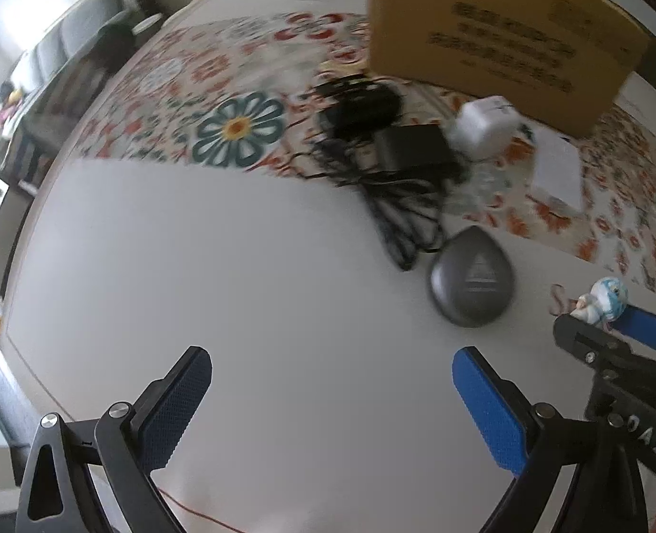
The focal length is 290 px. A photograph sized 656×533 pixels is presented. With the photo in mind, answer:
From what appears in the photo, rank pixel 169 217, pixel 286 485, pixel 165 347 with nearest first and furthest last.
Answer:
pixel 286 485
pixel 165 347
pixel 169 217

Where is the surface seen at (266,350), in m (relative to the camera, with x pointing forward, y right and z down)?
(0.174, -0.038, 0.052)

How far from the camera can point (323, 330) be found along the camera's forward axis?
0.572 ft

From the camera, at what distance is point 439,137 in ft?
0.578

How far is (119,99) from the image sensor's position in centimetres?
28.6

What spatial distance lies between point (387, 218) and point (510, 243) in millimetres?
96

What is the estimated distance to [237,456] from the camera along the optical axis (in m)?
0.155

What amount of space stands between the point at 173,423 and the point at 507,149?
0.278m

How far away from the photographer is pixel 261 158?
21.6 cm

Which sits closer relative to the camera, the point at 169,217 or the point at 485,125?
the point at 485,125

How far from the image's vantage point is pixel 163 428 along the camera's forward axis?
67 mm

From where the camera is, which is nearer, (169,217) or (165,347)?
(165,347)

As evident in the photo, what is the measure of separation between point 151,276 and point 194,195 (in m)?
0.073

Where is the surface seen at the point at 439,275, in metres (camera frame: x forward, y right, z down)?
(0.153, 0.061, 0.005)

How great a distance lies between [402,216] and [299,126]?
0.389 ft

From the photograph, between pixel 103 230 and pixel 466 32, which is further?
pixel 103 230

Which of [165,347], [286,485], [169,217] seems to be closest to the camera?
[286,485]

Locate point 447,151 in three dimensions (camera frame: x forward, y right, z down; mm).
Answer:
(172, 79, -76)

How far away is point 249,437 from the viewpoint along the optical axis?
159mm

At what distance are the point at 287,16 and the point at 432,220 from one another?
36.2 centimetres

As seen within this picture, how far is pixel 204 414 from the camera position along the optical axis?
16.5 cm

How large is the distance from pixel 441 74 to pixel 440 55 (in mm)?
22

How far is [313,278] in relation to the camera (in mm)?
184
